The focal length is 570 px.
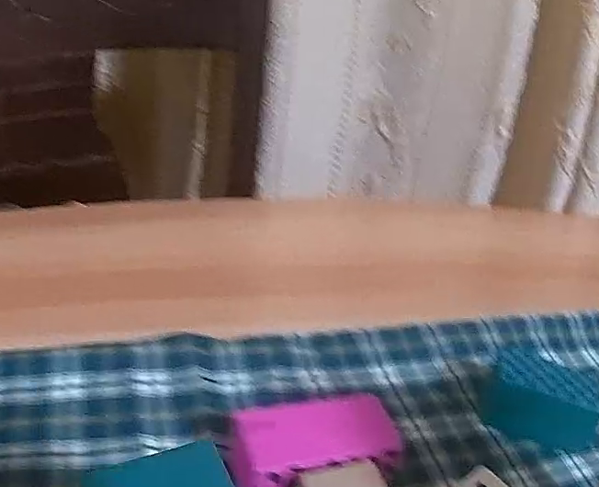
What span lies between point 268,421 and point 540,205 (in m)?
0.685

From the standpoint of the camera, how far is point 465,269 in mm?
398

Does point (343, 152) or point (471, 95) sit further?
point (471, 95)

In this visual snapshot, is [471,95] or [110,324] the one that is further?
[471,95]

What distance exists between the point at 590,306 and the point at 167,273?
0.307 m

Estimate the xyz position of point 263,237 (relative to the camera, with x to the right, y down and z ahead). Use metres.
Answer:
(-0.025, -0.004, 0.389)

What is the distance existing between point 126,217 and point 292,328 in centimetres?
16.1

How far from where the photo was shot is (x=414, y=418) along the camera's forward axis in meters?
0.252

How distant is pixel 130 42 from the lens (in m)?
0.421

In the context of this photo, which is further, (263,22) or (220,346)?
(263,22)

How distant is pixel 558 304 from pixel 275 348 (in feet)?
0.748

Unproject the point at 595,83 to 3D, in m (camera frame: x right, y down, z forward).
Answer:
(0.414, -0.237, 0.689)

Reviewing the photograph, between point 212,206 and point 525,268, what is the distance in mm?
245

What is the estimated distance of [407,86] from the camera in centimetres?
67.3

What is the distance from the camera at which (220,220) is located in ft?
1.321

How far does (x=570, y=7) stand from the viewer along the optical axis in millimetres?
649

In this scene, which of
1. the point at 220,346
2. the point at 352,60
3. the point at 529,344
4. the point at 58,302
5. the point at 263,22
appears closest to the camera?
the point at 220,346

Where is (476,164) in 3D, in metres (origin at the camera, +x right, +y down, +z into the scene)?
(0.227, -0.106, 0.698)

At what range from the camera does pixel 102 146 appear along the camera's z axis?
449 mm

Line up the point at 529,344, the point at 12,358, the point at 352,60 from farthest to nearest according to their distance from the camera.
1. the point at 352,60
2. the point at 529,344
3. the point at 12,358

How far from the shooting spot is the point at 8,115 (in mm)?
415

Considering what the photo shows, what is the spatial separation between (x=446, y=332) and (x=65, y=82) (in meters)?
0.340

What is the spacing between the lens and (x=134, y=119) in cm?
59.8
